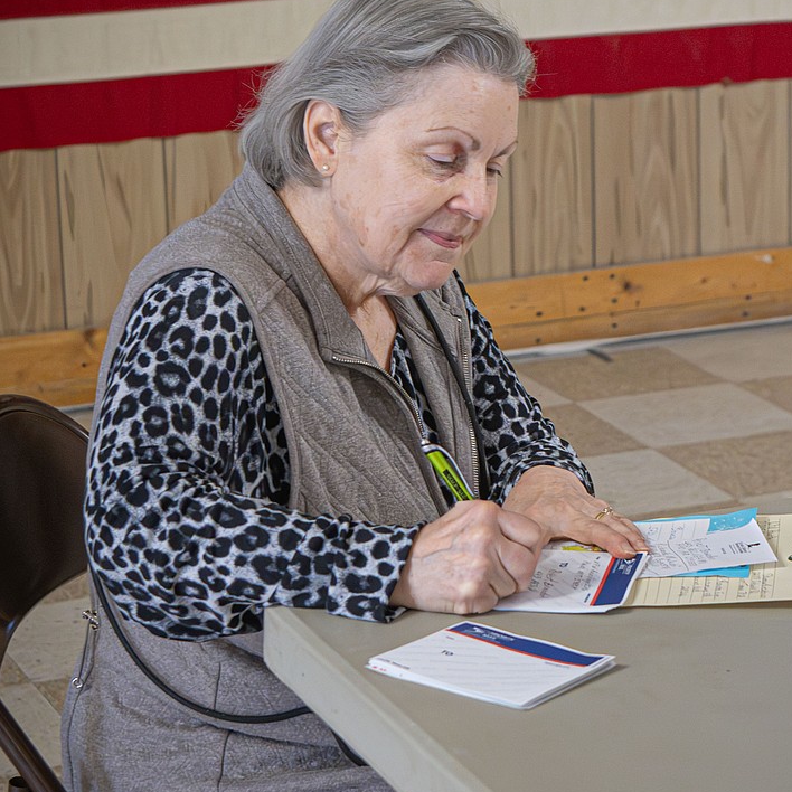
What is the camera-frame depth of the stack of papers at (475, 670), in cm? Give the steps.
Edge pixels: (367, 664), (614, 659)
Actual size parallel to the image plane ≈ 20.6 cm
Size in the image = √((614 - 367)² + (664 - 659)²) = 247 px
Focal length ≈ 3380 px
Depth = focal length × actual size / size in the image = 3380 × 20.6 / 247 = 281.9 cm
